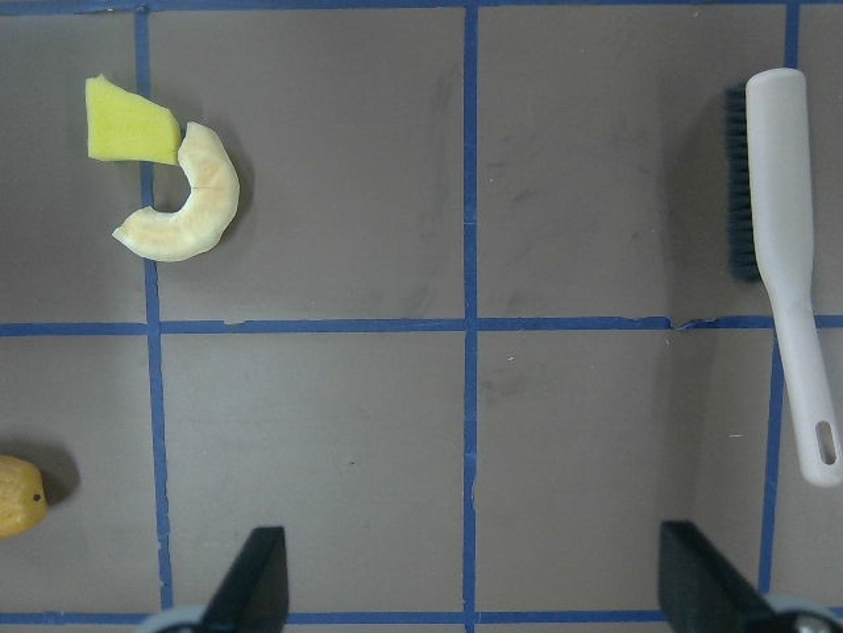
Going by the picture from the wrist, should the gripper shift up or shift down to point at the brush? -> up
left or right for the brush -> right
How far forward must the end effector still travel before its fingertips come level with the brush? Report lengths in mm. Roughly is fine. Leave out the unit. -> 253
